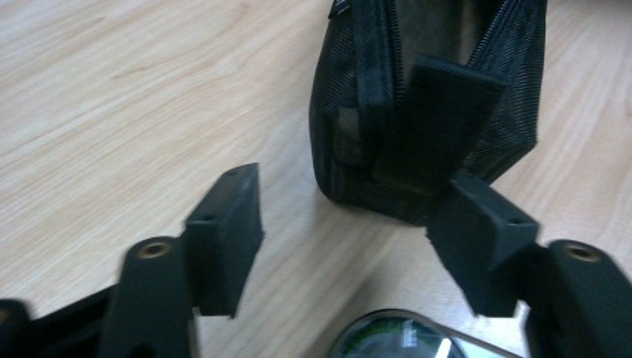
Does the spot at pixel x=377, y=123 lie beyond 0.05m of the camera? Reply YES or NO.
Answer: YES
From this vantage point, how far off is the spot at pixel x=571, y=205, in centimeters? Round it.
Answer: ~14cm
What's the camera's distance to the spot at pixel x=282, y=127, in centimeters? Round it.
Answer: ~16cm
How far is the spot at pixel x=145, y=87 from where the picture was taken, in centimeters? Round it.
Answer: ~18cm
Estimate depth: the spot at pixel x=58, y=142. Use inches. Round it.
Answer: ~6in
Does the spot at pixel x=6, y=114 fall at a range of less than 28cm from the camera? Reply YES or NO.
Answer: YES
